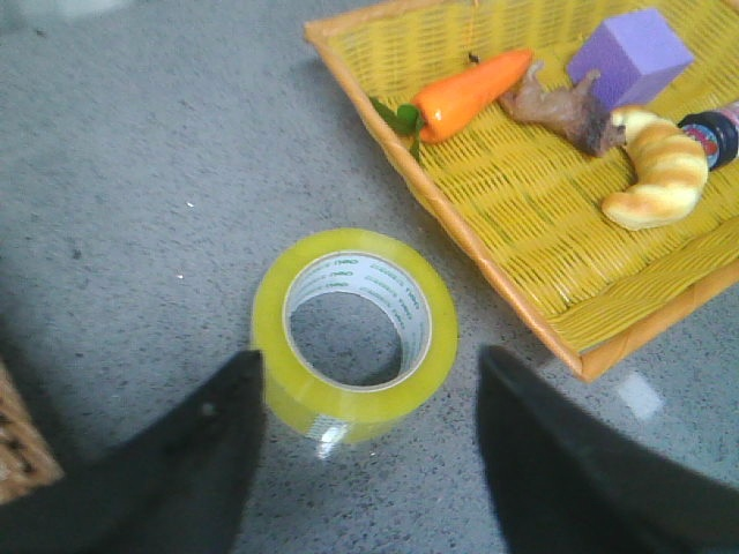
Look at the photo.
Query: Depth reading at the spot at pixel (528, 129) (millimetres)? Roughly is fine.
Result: 458 mm
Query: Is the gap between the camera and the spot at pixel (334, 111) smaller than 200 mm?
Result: No
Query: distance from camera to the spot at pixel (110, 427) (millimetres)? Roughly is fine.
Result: 288 mm
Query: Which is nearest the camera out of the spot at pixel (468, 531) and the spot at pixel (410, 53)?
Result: The spot at pixel (468, 531)
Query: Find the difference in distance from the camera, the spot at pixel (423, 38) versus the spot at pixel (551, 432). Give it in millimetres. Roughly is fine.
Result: 342 mm
